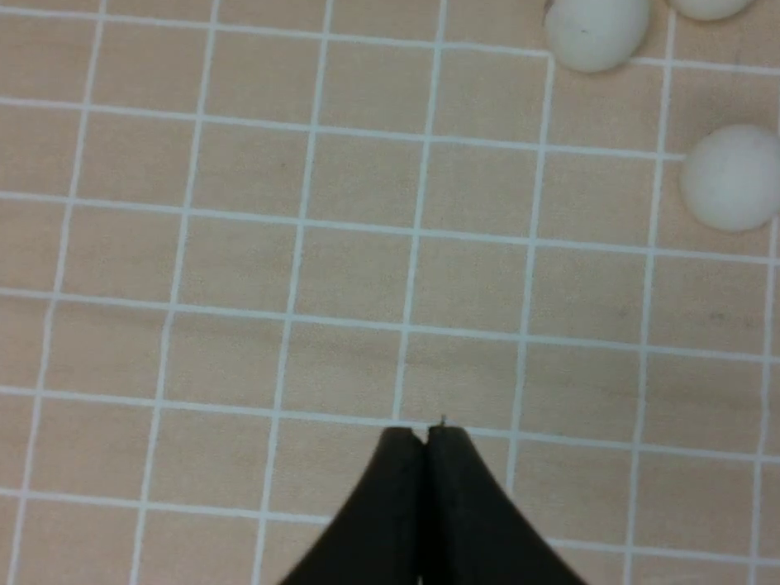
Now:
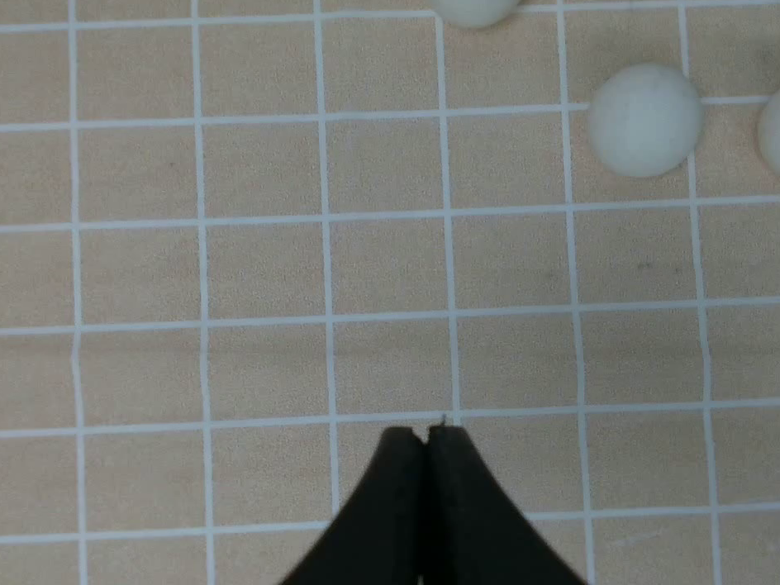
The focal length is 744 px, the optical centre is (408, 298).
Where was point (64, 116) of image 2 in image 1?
[192, 109]
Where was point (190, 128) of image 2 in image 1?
[305, 134]
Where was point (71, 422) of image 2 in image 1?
[151, 394]
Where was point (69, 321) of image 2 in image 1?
[165, 299]
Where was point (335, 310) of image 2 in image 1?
[413, 320]
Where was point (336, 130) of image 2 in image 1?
[439, 152]
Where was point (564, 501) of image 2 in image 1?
[607, 534]
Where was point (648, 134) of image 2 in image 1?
[739, 192]
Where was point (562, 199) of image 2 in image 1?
[645, 242]
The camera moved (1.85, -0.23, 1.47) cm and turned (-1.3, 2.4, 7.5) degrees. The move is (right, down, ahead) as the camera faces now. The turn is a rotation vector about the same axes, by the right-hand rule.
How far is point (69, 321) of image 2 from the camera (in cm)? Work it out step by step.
In image 1: (165, 299)
Lens distortion: small
With the camera's turn undone = (165, 299) rotated by (1.3, -2.4, -7.5) degrees = (131, 316)
Disparity in x = 131 - 69 = 62 px
Pixels from centre = 131 - 408 = -277 px
Depth = (focal length * move right - pixels from centre * move ahead) / disparity = (744 * 1.85 - (-277) * 1.47) / 62 = (1376.4 - (-407.19)) / 62 = 1783.59 / 62 = 28.8 cm
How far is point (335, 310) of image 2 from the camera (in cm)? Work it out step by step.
In image 1: (413, 320)
Lens distortion: small
With the camera's turn undone = (413, 320) rotated by (1.3, -2.4, -7.5) degrees = (384, 304)
Disparity in x = 384 - 335 = 49 px
Pixels from centre = 384 - 408 = -24 px
Depth = (focal length * move right - pixels from centre * move ahead) / disparity = (744 * 1.85 - (-24) * 1.47) / 49 = (1376.4 - (-35.28)) / 49 = 1411.68 / 49 = 28.8 cm
